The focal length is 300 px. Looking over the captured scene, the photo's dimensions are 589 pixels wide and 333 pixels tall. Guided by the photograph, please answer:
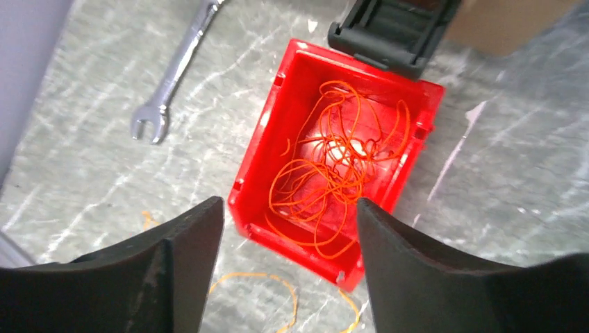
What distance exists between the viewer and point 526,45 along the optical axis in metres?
0.26

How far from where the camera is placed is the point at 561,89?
248mm

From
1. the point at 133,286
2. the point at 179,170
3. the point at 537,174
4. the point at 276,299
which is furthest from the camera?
the point at 179,170

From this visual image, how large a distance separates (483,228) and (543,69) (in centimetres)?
14.5

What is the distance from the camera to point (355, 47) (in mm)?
148

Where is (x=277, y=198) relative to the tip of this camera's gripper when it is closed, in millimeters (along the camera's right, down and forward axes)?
(-17, 15, 157)

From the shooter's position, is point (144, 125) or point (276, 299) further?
point (144, 125)

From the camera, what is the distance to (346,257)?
10.36 inches

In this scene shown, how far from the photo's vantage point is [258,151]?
9.43 inches

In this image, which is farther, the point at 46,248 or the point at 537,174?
the point at 46,248

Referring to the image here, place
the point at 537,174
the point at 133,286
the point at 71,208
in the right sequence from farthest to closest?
1. the point at 71,208
2. the point at 537,174
3. the point at 133,286

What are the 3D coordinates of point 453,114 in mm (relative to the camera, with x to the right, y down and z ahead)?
(139, -46, 270)

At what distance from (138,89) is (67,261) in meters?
0.25

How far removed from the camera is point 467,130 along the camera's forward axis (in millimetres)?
267

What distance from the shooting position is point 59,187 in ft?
1.33

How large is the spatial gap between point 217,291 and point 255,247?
0.07 metres

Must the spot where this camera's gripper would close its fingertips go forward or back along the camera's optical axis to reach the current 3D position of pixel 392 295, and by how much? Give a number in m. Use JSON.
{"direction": "back", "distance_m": 0.060}

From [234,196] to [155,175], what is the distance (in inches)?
6.62

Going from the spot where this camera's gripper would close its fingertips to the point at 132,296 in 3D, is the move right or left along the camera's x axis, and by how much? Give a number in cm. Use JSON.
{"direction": "left", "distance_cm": 3.3}

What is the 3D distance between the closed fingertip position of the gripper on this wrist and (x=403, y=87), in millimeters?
122

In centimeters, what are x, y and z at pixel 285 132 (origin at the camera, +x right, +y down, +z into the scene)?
(-1.3, -2.9, 26.8)

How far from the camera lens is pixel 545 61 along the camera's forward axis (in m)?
0.25

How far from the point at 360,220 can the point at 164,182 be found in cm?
28.9

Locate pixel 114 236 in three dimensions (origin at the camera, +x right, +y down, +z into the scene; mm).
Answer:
(-233, 91, 377)

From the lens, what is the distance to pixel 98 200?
1.262ft

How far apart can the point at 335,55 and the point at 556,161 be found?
205 mm

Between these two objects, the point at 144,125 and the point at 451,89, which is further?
the point at 144,125
